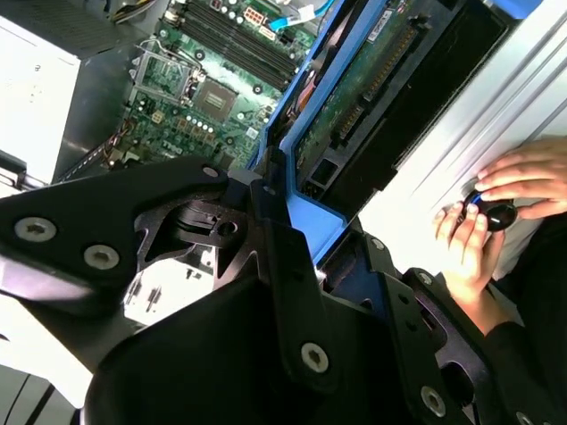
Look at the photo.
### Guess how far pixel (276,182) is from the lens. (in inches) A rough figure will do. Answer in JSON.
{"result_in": 5}

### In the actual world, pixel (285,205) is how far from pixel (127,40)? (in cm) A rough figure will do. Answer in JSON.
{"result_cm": 33}

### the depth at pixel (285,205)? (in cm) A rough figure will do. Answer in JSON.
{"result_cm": 11}

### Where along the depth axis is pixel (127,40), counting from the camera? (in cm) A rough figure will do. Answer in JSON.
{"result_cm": 35}

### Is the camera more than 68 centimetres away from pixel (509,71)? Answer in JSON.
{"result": false}

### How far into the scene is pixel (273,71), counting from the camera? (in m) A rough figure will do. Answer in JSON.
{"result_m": 0.40}

